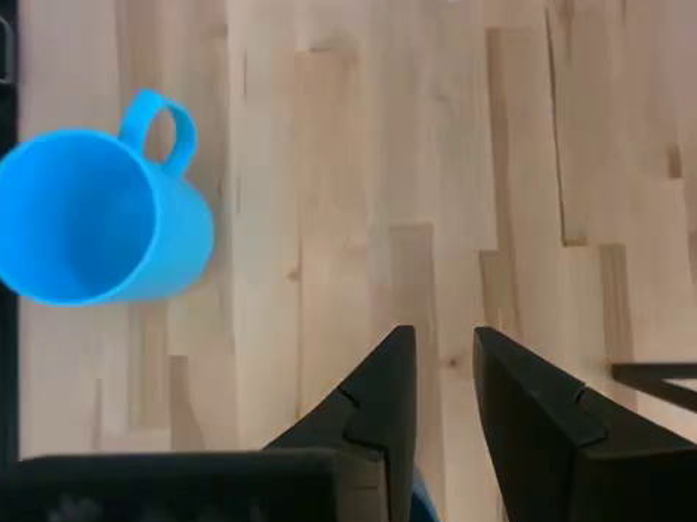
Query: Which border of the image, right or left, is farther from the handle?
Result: Right
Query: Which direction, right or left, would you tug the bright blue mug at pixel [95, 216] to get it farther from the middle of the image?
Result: Left
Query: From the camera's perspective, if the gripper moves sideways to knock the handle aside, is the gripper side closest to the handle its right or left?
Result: Left
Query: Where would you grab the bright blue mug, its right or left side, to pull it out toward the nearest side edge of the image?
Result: Left
